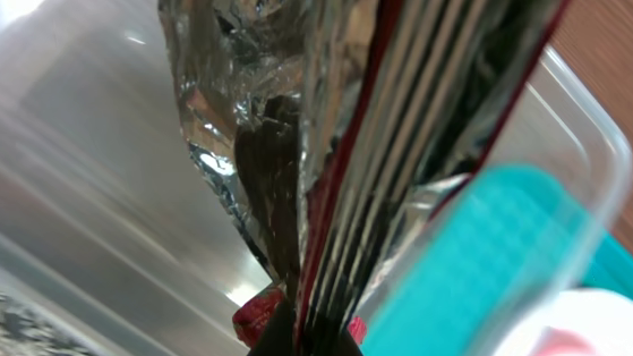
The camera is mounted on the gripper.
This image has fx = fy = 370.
Prompt: distance from camera to the surface at column 392, row 312? Round it. Say it as you would aloud.
Response: twenty-four centimetres

Prompt: Need depth of the surface at column 433, row 315 from the camera. Round it. Say it as you would aloud.
Response: twenty-five centimetres

Prompt: Of the surface at column 622, row 260 and the surface at column 5, row 0, which has the smaller depth?
Response: the surface at column 5, row 0

Prompt: Depth of the surface at column 44, row 332 from the viewer? Round it. Say it as you would aloud.
Response: nineteen centimetres

Prompt: In this image, is the surface at column 101, row 223 over 8.7 centimetres away from the camera?
Response: yes

Prompt: Please verify whether the lens is less than 10 centimetres from the surface at column 122, row 181.
Response: no

Prompt: What's the distance between the surface at column 101, row 223 and the surface at column 392, row 312? Round it. Say it as you would aloud.
Response: nineteen centimetres

Prompt: Could you work out the distance between the surface at column 44, row 332 and the surface at column 433, row 315? Round it. Say it as you would aloud.
Response: twenty-three centimetres

